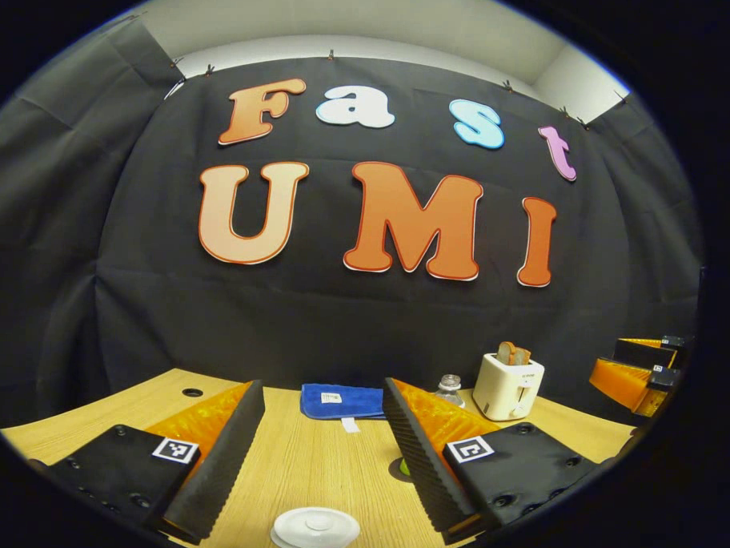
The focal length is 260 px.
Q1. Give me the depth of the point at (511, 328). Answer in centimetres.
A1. The z-distance from the camera to the point at (511, 328) is 59.2 cm.

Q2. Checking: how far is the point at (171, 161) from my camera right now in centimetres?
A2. Along the camera's viewing axis, the point at (171, 161) is 53.3 cm out.

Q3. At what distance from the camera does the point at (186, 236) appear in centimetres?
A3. From where the picture was taken, the point at (186, 236) is about 56.4 cm away.

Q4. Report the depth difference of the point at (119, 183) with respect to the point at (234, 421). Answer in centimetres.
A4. Relative to the point at (234, 421), the point at (119, 183) is further back by 35.8 cm.

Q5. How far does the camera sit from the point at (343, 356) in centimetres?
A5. The z-distance from the camera to the point at (343, 356) is 62.8 cm.

